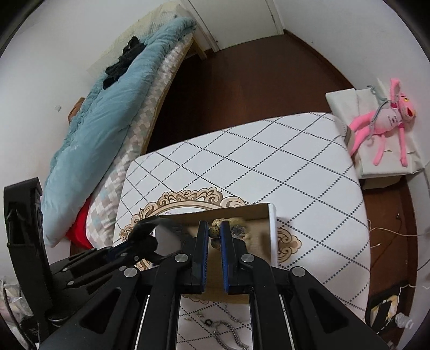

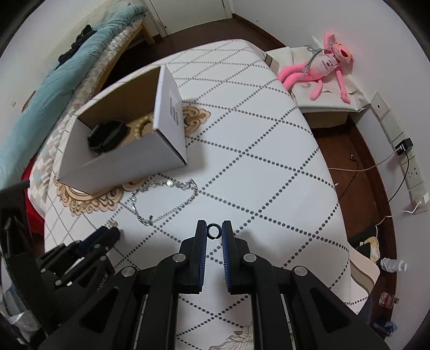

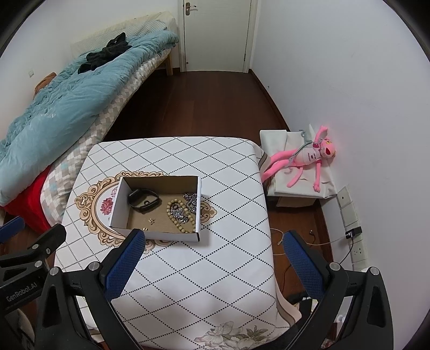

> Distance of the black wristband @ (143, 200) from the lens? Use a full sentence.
In camera coordinates, the black wristband @ (143, 200) has a depth of 37.6 centimetres.
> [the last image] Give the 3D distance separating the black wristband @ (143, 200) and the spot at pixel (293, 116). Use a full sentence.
Measured point to point, the black wristband @ (143, 200) and the spot at pixel (293, 116) are 111.5 centimetres apart.
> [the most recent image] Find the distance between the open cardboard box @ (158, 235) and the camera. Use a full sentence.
The open cardboard box @ (158, 235) lies at roughly 29.1 centimetres from the camera.
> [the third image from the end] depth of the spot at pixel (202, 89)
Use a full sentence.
From where the picture was taken, the spot at pixel (202, 89) is about 128.6 centimetres away.
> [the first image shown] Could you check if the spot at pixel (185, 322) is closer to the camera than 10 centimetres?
No.
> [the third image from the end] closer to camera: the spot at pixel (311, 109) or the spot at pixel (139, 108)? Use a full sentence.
For the spot at pixel (311, 109) versus the spot at pixel (139, 108), closer to the camera is the spot at pixel (139, 108).
